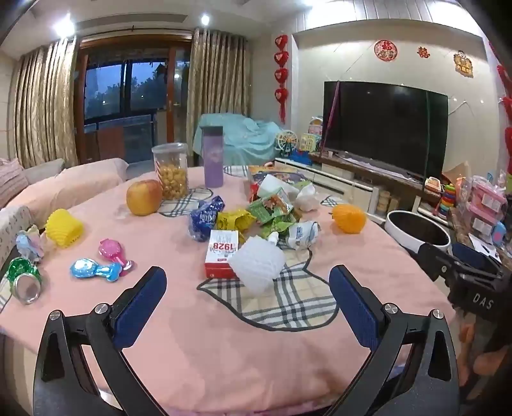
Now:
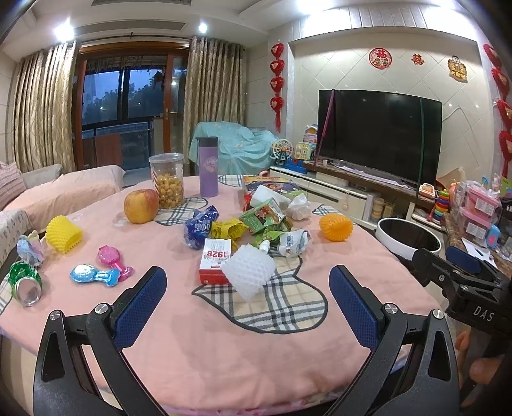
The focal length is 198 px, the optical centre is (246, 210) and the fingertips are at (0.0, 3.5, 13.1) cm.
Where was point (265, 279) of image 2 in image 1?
[275, 273]
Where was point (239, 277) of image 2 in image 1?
[247, 271]
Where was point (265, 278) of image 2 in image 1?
[275, 271]
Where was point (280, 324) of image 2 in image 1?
[290, 321]
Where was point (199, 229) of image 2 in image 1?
[205, 221]
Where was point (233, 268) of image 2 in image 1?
[240, 262]
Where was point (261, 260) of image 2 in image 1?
[270, 252]
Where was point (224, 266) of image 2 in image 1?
[231, 259]
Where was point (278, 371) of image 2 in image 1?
[288, 371]
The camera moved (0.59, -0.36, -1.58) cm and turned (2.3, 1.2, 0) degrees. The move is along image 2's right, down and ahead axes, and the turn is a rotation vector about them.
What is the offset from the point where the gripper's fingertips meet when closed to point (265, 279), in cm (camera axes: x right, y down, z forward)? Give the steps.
Match in image 1: (275, 273)
Lens distortion: small
Without the rotation = (275, 273) rotated by (-2.3, -1.2, 0) degrees = (271, 282)
Shift in x = 271 - 265 = 6 px, too small to triangulate
Depth by eye ≈ 23.0 cm
Right of the camera ≈ 2.3 cm
Down from the camera ≈ 8.4 cm
Offset = (right, down, depth) - fingertips = (2.3, 8.4, 23.0) - (0.0, 3.5, 13.1) = (2.3, 4.9, 9.9) cm
Between the fingers? no
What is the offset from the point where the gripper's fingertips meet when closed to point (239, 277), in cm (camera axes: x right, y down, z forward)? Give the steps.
Match in image 1: (247, 271)
Lens distortion: small
Without the rotation = (247, 271) rotated by (-2.3, -1.2, 0) degrees = (243, 280)
Shift in x = 243 - 239 = 4 px, too small to triangulate
Depth by eye ≈ 23.1 cm
Right of the camera ≈ -0.8 cm
Down from the camera ≈ 8.1 cm
Offset = (right, down, depth) - fingertips = (-0.8, 8.1, 23.1) - (0.0, 3.5, 13.1) = (-0.8, 4.6, 10.0) cm
Between the fingers? no
